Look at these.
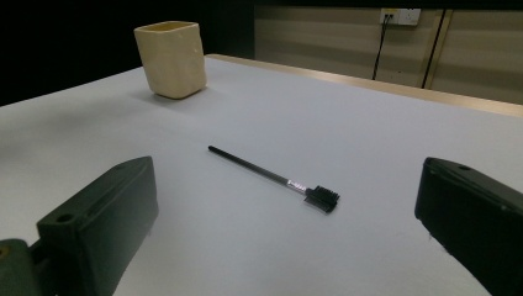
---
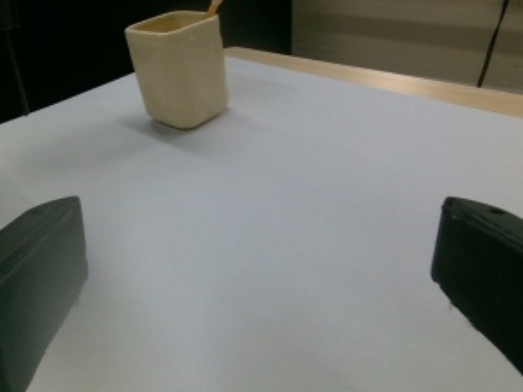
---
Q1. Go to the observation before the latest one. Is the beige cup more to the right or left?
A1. Left

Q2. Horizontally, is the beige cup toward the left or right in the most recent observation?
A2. Left

